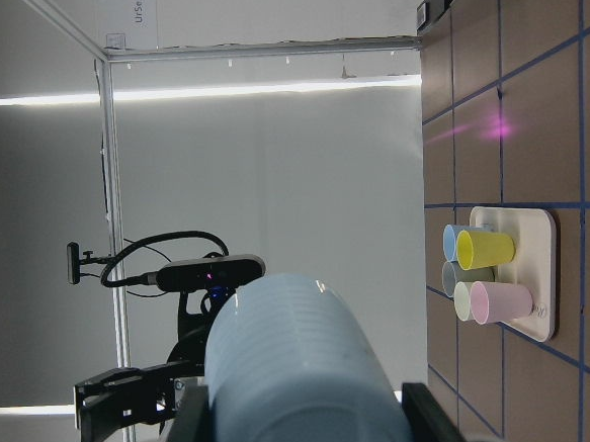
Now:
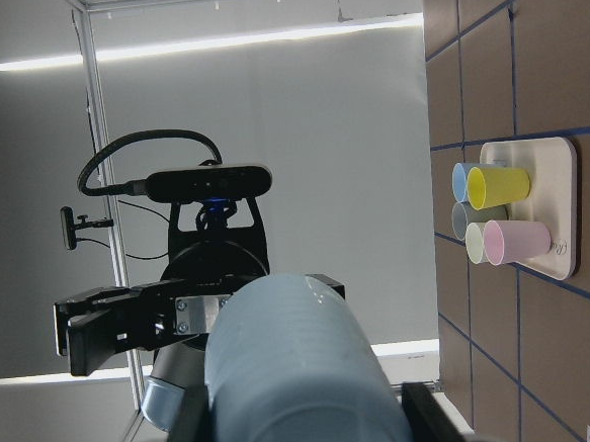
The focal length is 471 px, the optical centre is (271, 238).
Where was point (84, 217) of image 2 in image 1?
[89, 253]
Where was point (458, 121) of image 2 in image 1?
[451, 184]
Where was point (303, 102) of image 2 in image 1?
[305, 151]
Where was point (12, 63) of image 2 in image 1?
[29, 97]
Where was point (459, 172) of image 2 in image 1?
[450, 233]
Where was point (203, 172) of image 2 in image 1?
moved
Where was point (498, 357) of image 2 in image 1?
[483, 412]
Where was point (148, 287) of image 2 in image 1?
moved
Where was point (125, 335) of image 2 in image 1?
moved
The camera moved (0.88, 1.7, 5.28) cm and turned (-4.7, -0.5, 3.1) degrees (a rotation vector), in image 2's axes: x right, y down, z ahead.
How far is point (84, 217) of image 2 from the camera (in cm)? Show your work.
Match in image 1: (89, 253)
Lens distortion: small
Without the rotation = (89, 253) rotated by (4.7, 0.5, -3.1) degrees = (94, 224)
Disparity in x = 94 − 84 = 10 px
Pixels from centre = 94 − 271 = -177 px
Depth = (focal length × move right − pixels from centre × move ahead) / disparity = (471 × 0.88 − (-177) × 5.28) / 10 = (414.48 − (-934.56)) / 10 = 1349.04 / 10 = 134.9 cm
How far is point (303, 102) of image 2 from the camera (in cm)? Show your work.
Match in image 1: (305, 151)
Lens distortion: small
Without the rotation = (305, 151) rotated by (4.7, 0.5, -3.1) degrees = (304, 108)
Disparity in y = 108 − 102 = 6 px, too small to triangulate
Depth by eye ≈ 239.4 cm
